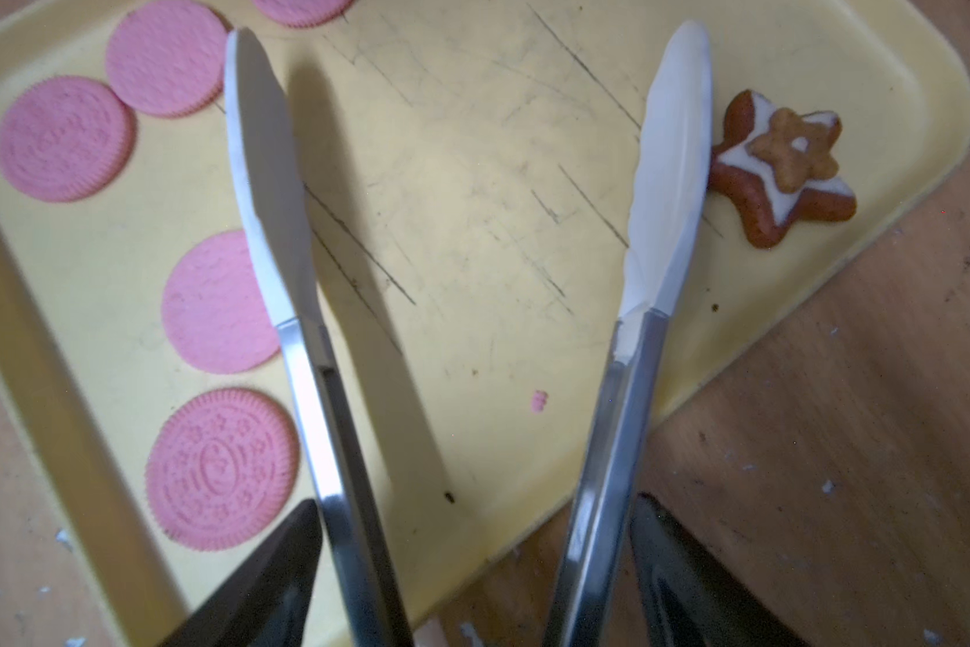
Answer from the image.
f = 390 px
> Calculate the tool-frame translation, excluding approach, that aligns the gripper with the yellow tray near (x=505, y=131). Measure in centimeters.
right by 1.2 and up by 7.5
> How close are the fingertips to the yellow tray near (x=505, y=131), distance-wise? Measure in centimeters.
11.3
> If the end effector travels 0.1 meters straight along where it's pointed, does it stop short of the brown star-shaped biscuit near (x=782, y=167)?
No
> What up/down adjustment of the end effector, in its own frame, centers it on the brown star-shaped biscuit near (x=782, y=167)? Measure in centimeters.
up by 6.7
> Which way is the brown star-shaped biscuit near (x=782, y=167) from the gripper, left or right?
right
